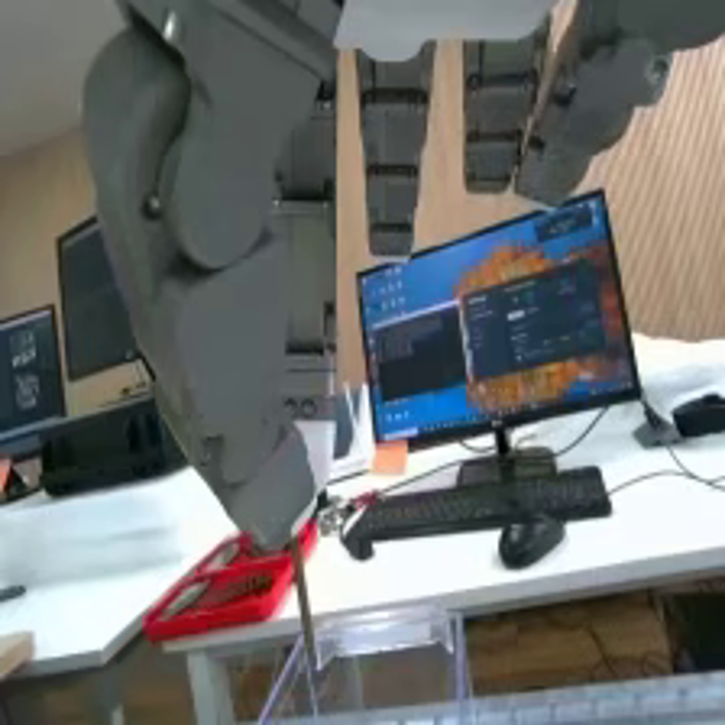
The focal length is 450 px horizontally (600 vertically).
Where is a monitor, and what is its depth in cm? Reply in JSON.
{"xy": [519, 322], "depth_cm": 91.1}
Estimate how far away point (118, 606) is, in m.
0.793
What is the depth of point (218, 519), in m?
1.058
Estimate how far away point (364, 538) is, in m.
0.733
